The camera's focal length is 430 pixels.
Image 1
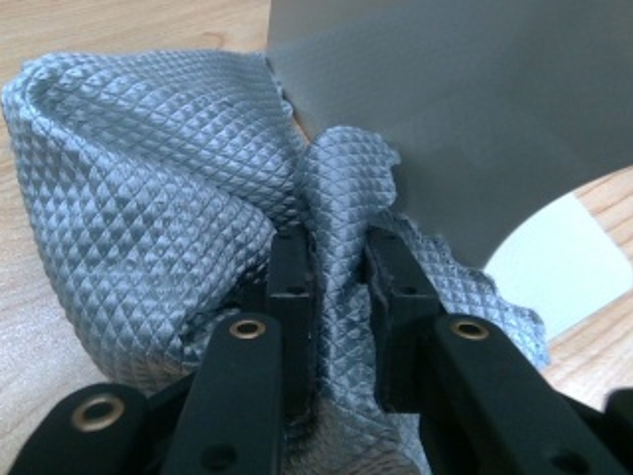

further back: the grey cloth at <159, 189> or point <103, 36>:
Point <103, 36>.
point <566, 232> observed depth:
6.4 inches.
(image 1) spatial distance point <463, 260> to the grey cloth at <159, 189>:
2.9 inches.
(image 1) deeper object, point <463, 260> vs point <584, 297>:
Point <584, 297>.
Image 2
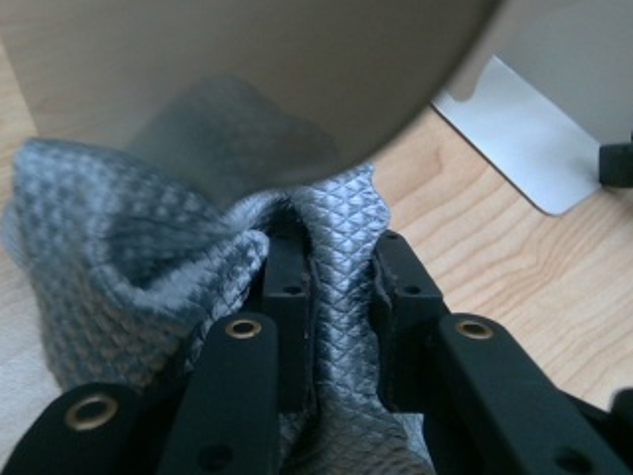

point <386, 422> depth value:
3.3 inches.
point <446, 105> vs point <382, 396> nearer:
Point <382, 396>.
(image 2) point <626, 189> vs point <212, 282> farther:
Point <626, 189>.
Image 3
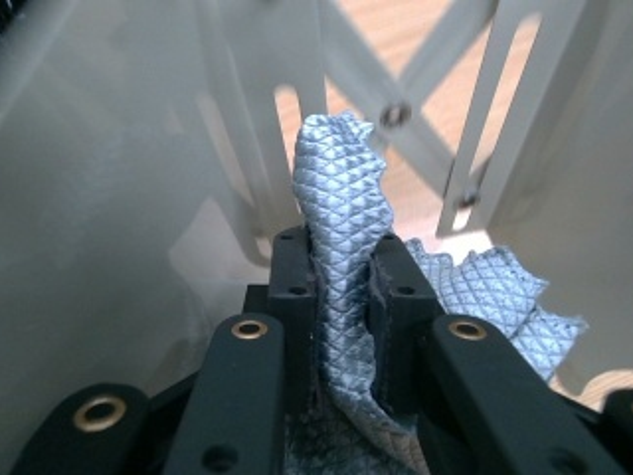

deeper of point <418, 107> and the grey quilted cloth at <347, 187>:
Point <418, 107>.
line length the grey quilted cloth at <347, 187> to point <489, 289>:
1.6 inches.
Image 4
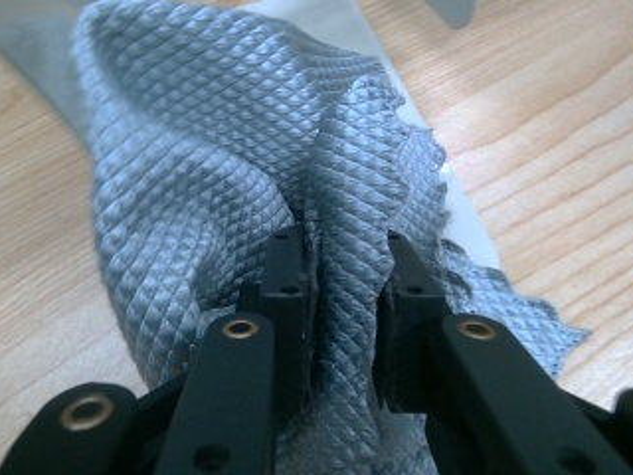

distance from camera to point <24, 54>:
6.3 inches.
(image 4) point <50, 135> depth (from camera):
5.7 inches.
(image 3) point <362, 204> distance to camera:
3.9 inches.
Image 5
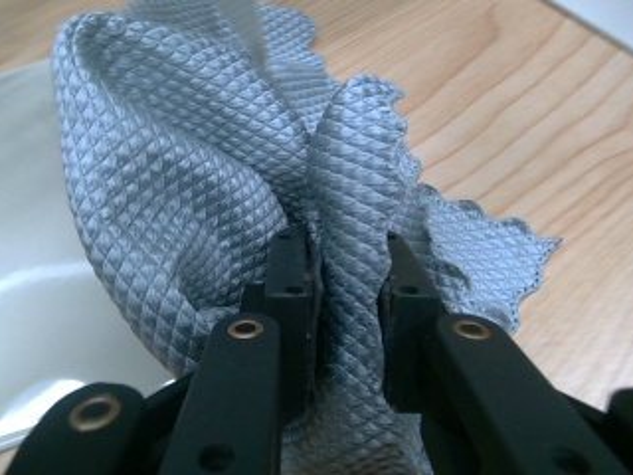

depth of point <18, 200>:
5.3 inches.
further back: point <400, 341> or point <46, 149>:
Point <46, 149>.
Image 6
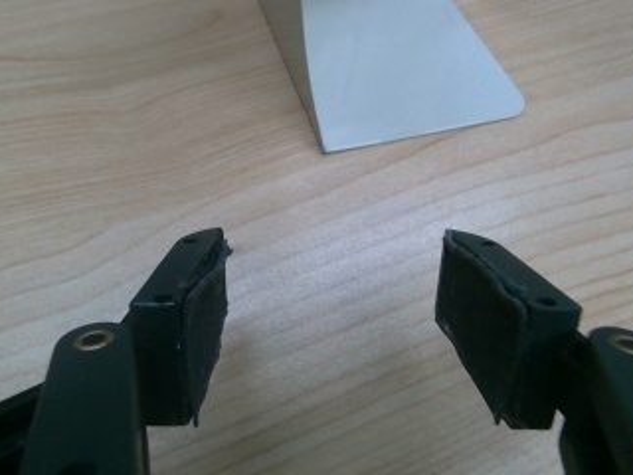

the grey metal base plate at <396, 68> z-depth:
6.9 inches.
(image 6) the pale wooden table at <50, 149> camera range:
5.5 inches.
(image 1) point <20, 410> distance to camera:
4.0 inches.
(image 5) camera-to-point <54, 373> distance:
4.4 inches.
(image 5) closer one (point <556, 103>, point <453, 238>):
Point <453, 238>.
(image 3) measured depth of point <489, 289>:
4.0 inches.
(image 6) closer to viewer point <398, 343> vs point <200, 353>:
Point <200, 353>.
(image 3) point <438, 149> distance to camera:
5.9 inches.
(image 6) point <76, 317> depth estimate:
4.5 inches.
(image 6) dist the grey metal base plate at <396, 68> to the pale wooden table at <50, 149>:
5.2 inches.
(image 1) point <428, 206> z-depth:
4.5 inches.
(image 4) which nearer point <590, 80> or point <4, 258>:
Point <4, 258>.
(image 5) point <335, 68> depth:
6.2 inches.
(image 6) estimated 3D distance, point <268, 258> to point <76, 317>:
2.2 inches.
